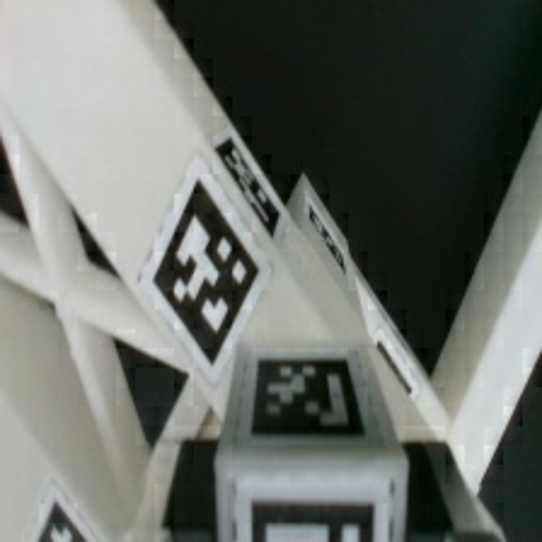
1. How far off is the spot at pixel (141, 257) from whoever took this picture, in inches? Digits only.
3.7
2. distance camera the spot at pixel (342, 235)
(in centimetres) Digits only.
18.6
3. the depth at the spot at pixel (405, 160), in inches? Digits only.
7.2
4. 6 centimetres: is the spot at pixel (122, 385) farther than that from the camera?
Yes
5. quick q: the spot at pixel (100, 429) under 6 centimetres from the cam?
No
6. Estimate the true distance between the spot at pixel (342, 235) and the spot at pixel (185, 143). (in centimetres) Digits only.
11.2
